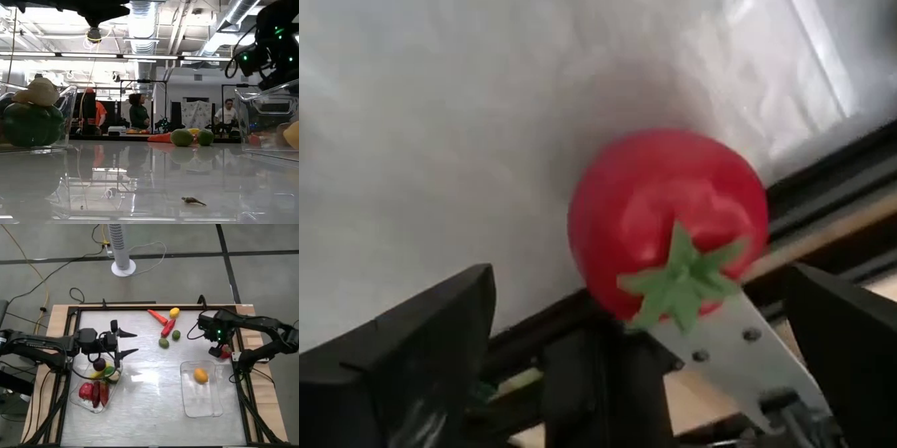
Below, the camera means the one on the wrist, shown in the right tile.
end effector to the red tomato at (666, 221) axial:
27 mm
sideways and up-down gripper shift to the red tomato at (666, 221):
right by 9 mm, then up by 6 mm
